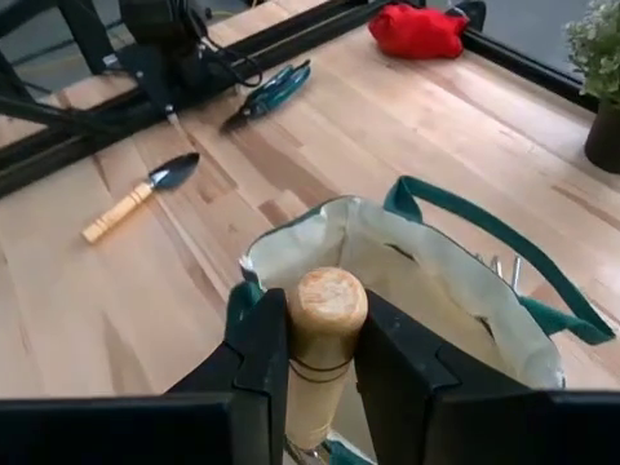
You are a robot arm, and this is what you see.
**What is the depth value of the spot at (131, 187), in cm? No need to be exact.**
51

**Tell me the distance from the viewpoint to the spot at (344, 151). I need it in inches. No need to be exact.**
21

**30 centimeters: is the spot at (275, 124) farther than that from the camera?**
Yes.

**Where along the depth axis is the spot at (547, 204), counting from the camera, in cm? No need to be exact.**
46

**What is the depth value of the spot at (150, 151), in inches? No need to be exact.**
21

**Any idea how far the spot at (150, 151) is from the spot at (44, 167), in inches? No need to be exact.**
5

